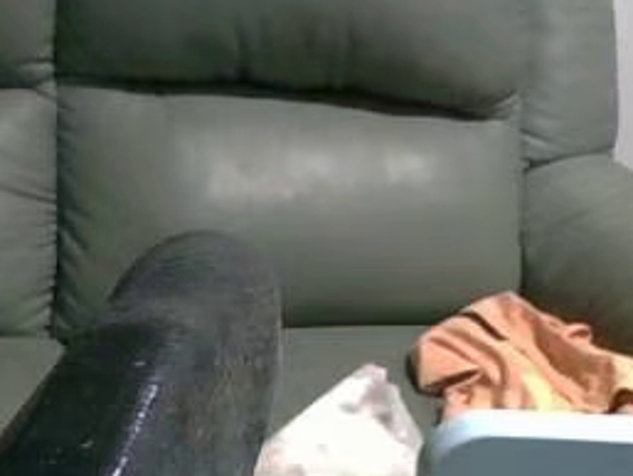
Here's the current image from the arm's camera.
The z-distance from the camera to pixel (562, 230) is 109.0 cm.
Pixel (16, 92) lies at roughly 99.5 cm from the camera.
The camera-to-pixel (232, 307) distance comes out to 8.9 cm.
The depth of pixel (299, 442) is 84.5 cm.
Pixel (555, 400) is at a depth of 90.4 cm.
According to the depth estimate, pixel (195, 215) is 99.9 cm from the camera.
